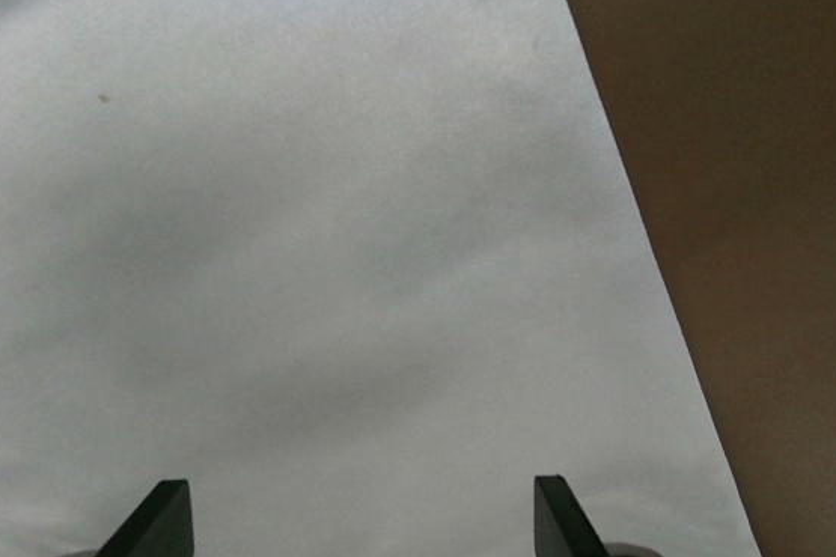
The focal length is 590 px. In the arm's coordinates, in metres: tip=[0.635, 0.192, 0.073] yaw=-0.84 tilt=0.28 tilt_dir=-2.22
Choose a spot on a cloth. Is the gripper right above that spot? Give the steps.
Cloth: pixel (280, 231)
Going straight down, the gripper lands at: (363, 353)
Gap right in the picture ≈ -0.028 m
Gap up in the picture ≈ 0.052 m
Picture right, in the arm's axes = (cos(yaw), sin(yaw)) = (cos(-0.84), sin(-0.84)) = (0.667, -0.745)
Picture up, in the arm's axes = (-sin(yaw), cos(yaw)) = (0.745, 0.667)
Move = gap right × picture right + gap up × picture up = -0.028 × (0.667, -0.745) + 0.052 × (0.745, 0.667) = (0.020, 0.056) m
Target = tip + move = (0.635, 0.192) + (0.020, 0.056) = (0.655, 0.248) m
Length of the move = √(0.020² + 0.056²) = 0.059 m
Lined up (within 0.02 m)? 0.059 ≥ 0.02, so no
